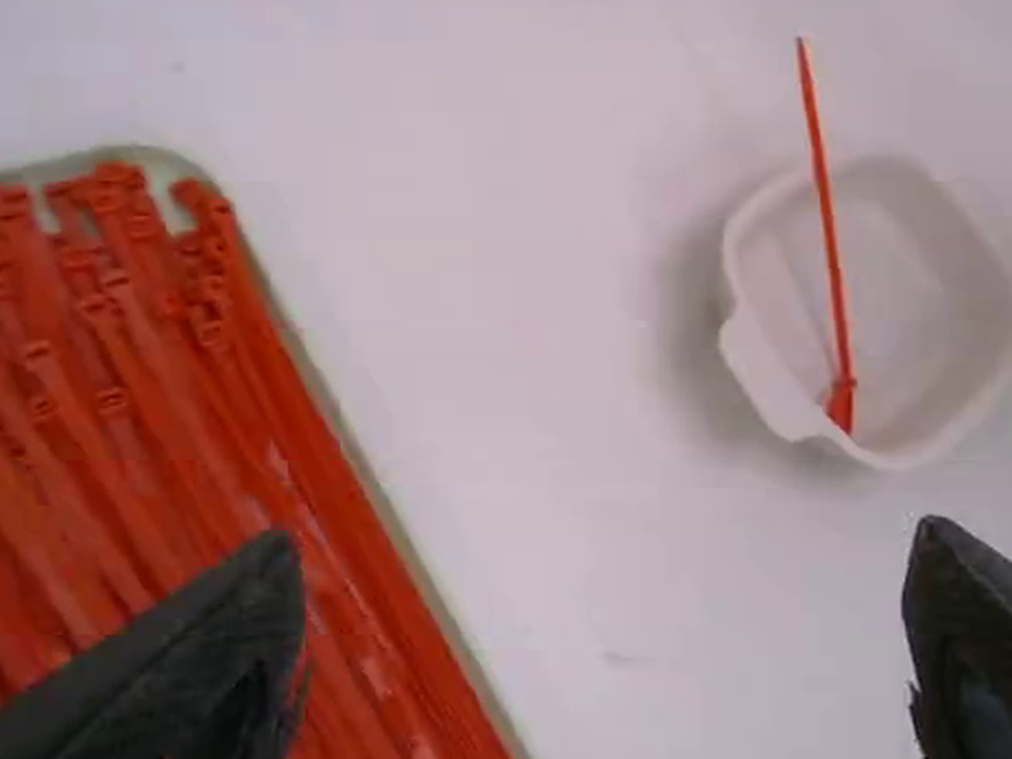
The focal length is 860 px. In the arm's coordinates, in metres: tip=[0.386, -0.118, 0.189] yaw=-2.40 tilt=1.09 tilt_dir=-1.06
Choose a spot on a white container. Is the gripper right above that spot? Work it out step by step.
White container: at (936, 306)
Going straight down, the gripper lands at: (328, 730)
Offset right in the image ≈ 0.298 m
Offset up in the image ≈ 0.220 m
Image right, in the arm's axes = (cos(yaw), sin(yaw)) = (cos(-2.40), sin(-2.40)) = (-0.737, -0.675)
Image up, in the arm's axes = (-sin(yaw), cos(yaw)) = (0.675, -0.737)
Move = offset right * image right + offset up * image up = 0.298 * (-0.737, -0.675) + 0.220 * (0.675, -0.737) = (-0.071, -0.363) m
Target = tip + move = (0.386, -0.118) + (-0.071, -0.363) = (0.315, -0.481) m
Distance to move = sqrt((-0.071)^2 + (-0.363)^2) = 0.370 m
Lined up (within 0.02 m)? 0.370 >= 0.02, so no
